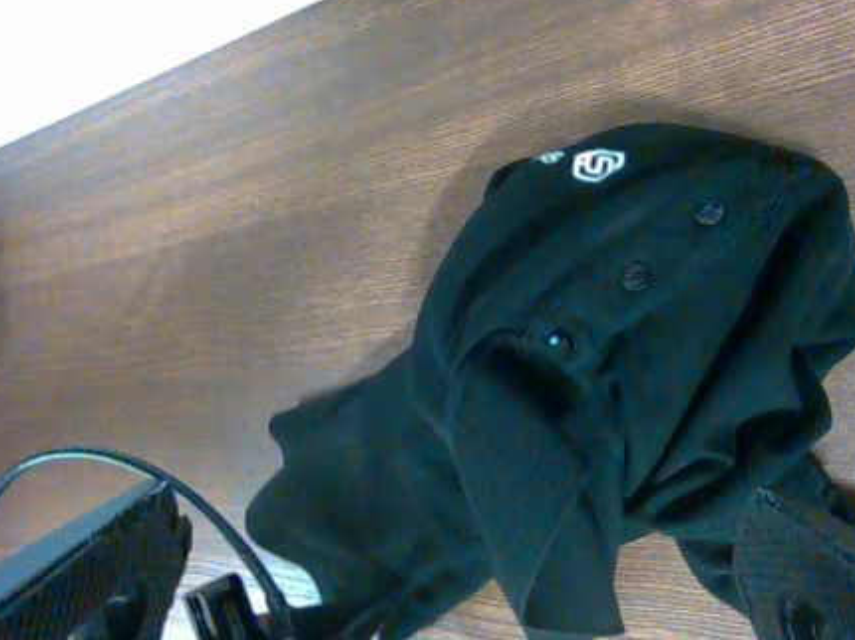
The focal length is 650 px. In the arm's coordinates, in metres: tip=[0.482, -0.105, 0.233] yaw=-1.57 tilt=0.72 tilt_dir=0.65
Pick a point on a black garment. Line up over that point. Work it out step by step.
Black garment: at (639, 322)
Spot straight below the gripper: (680, 421)
Error right in the picture ≈ -0.014 m
Error up in the picture ≈ 0.039 m
Picture right, in the arm's axes = (cos(yaw), sin(yaw)) = (cos(-1.57), sin(-1.57)) = (0.001, -1.000)
Picture up, in the arm's axes = (-sin(yaw), cos(yaw)) = (1.000, 0.001)
Move = error right · picture right + error up · picture up = -0.014 · (0.001, -1.000) + 0.039 · (1.000, 0.001) = (0.039, 0.014) m
Goal = tip + move = (0.482, -0.105) + (0.039, 0.014) = (0.521, -0.091) m
Distance to move = √(0.039² + 0.014²) = 0.041 m
Lined up to begin with (within 0.02 m)? 0.041 ≥ 0.02, so no
